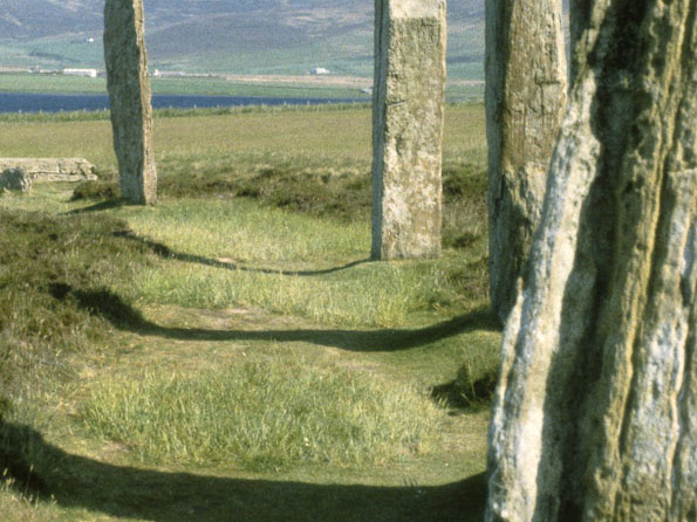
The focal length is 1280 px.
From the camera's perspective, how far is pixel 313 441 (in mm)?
8336

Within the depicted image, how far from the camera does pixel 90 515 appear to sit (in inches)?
277

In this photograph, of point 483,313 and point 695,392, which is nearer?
point 695,392

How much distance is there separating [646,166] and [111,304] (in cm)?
867

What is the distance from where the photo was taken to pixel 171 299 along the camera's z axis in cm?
1269

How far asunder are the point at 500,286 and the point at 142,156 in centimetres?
910

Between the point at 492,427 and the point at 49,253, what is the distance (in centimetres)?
1050

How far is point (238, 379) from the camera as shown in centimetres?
944

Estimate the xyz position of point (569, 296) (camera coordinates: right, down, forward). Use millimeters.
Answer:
(635, 97, 3893)

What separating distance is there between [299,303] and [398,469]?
4.52 metres

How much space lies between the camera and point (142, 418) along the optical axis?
8584mm

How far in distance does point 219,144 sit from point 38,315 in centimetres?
2470

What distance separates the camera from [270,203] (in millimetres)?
19933

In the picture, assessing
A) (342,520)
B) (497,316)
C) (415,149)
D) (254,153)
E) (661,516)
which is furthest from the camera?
(254,153)

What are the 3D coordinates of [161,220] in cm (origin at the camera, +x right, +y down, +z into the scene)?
(-260, -55, 1762)

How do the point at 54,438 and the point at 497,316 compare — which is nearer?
the point at 54,438

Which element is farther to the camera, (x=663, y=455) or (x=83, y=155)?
(x=83, y=155)

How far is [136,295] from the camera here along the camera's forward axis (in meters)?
12.4

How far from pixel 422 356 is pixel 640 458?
7.14 metres

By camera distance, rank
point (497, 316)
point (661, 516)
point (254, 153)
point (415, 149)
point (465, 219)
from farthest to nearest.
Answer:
point (254, 153)
point (465, 219)
point (415, 149)
point (497, 316)
point (661, 516)

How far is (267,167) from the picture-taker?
25.0 m

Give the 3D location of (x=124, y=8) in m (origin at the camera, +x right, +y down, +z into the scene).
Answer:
(-3.42, -3.86, 19.11)

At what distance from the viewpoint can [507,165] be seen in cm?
1195
